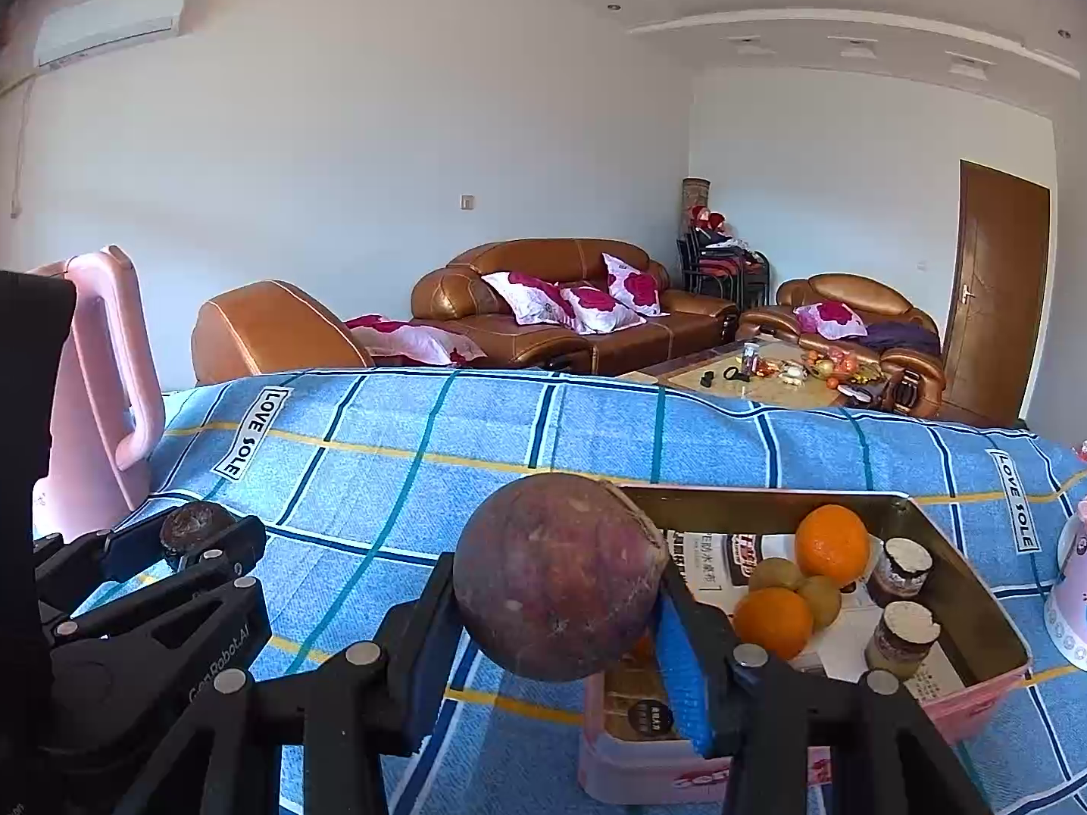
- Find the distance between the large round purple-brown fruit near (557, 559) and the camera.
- 9.3 cm.
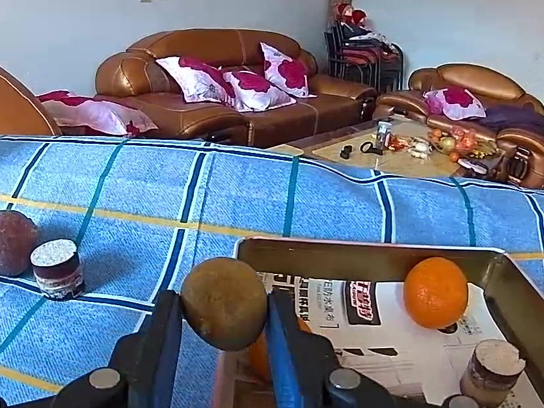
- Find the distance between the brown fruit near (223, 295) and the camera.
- 11.1 cm.
